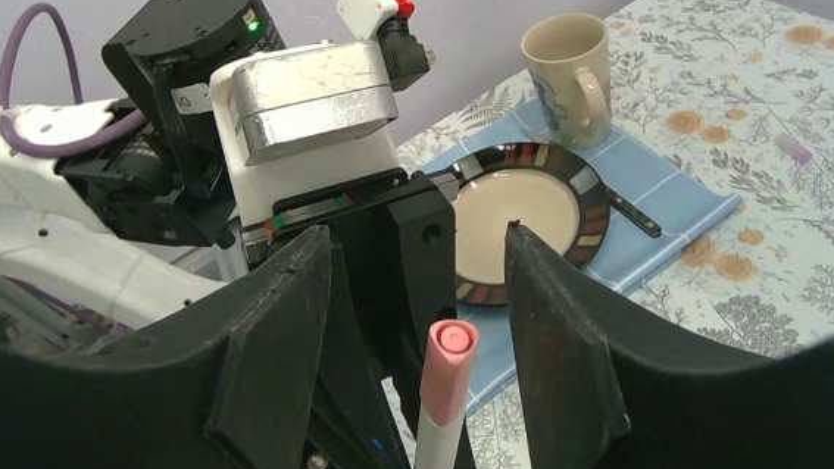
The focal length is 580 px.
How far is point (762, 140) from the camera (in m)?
0.615
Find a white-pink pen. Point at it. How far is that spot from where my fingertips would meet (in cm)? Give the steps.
Where the fingertips would meet: at (417, 238), depth ≈ 14.9 cm
White-pink pen: at (453, 340), depth ≈ 13.5 cm
Forward = object depth − fingertip depth = 13.5 − 14.9 = -1.4 cm
Right of the fingertips ≈ 0.9 cm
Down from the fingertips ≈ 2.2 cm
Total distance = √(forward² + right² + down²) = √((-1.4)² + 0.9² + 2.2²) = 2.8 cm
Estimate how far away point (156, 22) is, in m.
0.232
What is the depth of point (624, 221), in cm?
59.6
